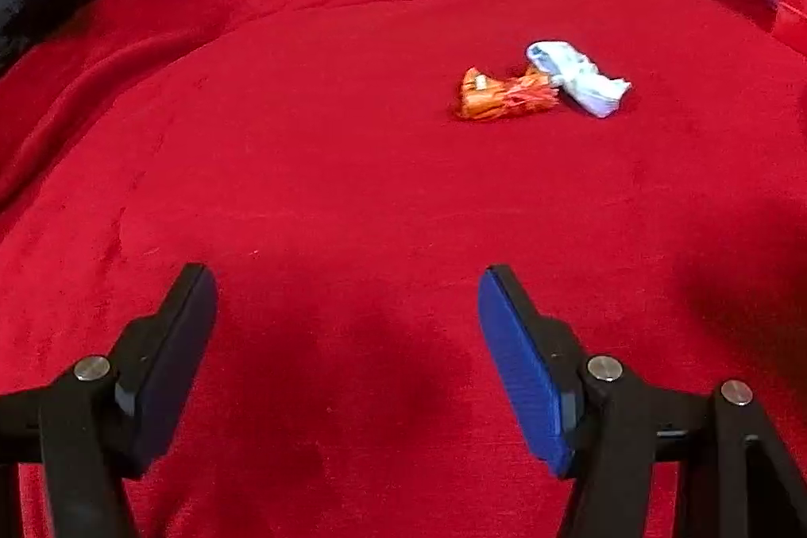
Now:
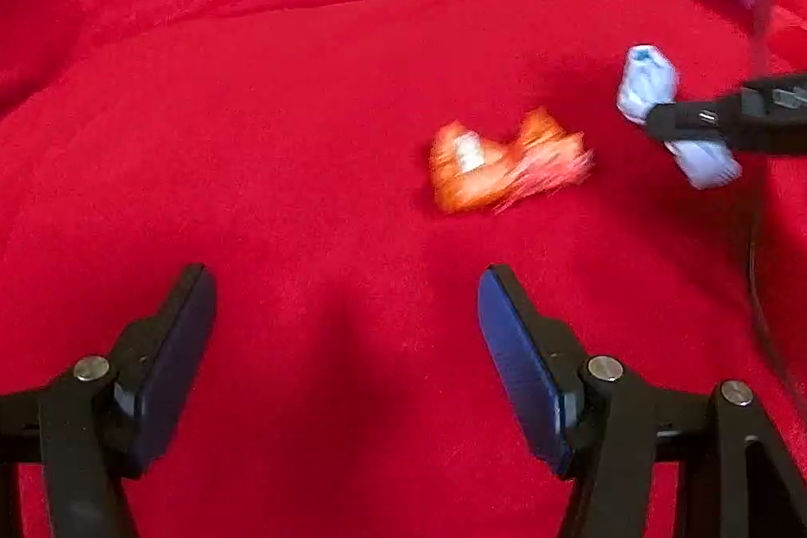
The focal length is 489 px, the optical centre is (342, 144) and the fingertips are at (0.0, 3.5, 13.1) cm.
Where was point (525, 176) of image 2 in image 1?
[512, 96]
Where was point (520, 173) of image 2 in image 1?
[509, 94]
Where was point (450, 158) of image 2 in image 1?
[469, 87]
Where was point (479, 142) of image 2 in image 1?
[486, 76]
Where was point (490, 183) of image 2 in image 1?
[489, 97]
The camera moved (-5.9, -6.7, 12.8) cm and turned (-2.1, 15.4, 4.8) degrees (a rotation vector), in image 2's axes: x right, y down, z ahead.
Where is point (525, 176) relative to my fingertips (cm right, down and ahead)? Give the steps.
Match in image 1: (512, 96)
Lens distortion: small
Corrected for the turn = (512, 96) rotated by (2.1, -15.4, -4.8) degrees = (370, 73)
Shift in x = 370 − 525 = -155 px
Pixels from centre = 370 − 342 = 28 px
Depth = (focal length × move right − pixels from centre × move ahead) / shift = (489 × (-5.9) − 28 × 12.8) / (-155) = (-2885.1 − 358.4) / (-155) = -3243.5 / (-155) = 20.9 cm
Right of the camera ≈ 8.3 cm
Down from the camera ≈ 1.5 cm
Offset = (right, down, depth) − fingertips = (8.3, 1.5, 20.9) − (0.0, 3.5, 13.1) = (8.3, -2.0, 7.8) cm
Would the fingertips close on that exact spot? no
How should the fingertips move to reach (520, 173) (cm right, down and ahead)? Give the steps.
Match in image 1: (509, 94)
Lens distortion: small
Corrected for the turn = (509, 94) rotated by (2.1, -15.4, -4.8) degrees = (367, 71)
Shift in x = 367 − 520 = -153 px
Pixels from centre = 367 − 342 = 25 px
Depth = (focal length × move right − pixels from centre × move ahead) / shift = (489 × (-5.9) − 25 × 12.8) / (-153) = (-2885.1 − 320) / (-153) = -3205.1 / (-153) = 20.9 cm
Right of the camera ≈ 8.0 cm
Down from the camera ≈ 1.3 cm
Offset = (right, down, depth) − fingertips = (8.0, 1.3, 20.9) − (0.0, 3.5, 13.1) = (8.0, -2.2, 7.8) cm
Would the fingertips close on that exact spot? no
